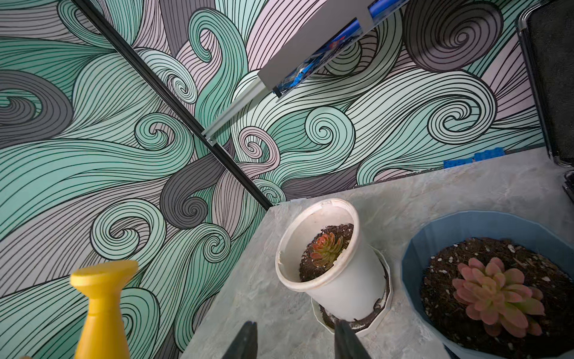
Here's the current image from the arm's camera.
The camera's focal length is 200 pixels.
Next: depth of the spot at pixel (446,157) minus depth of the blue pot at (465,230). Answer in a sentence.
Subtracting the depth of the blue pot at (465,230) from that of the spot at pixel (446,157) gives 21.9 centimetres.
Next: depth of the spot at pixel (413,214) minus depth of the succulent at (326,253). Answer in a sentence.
Subtracting the depth of the succulent at (326,253) from that of the spot at pixel (413,214) gives 7.7 centimetres.
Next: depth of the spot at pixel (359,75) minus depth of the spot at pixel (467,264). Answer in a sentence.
Subtracting the depth of the spot at pixel (467,264) from that of the spot at pixel (359,75) gives 21.3 centimetres.
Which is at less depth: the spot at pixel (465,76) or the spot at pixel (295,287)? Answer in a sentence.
Between the spot at pixel (465,76) and the spot at pixel (295,287), the one that comes first in depth is the spot at pixel (295,287).
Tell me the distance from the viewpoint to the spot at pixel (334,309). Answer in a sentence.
In this image, the depth of the spot at pixel (334,309) is roughly 32.9 centimetres.
